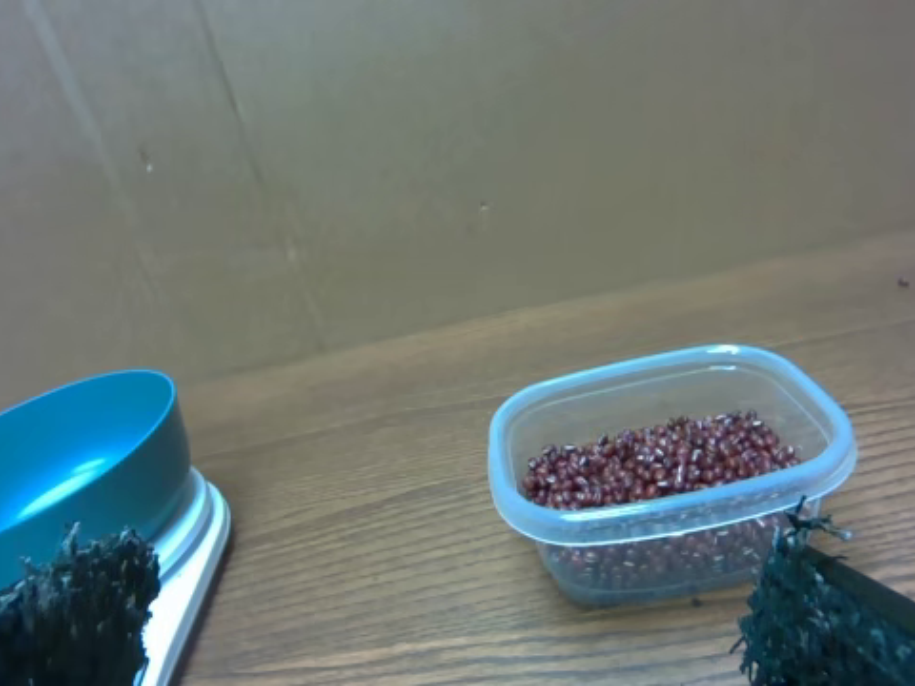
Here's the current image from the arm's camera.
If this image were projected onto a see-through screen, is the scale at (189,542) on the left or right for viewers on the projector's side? left
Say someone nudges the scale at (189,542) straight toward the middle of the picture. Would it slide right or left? right
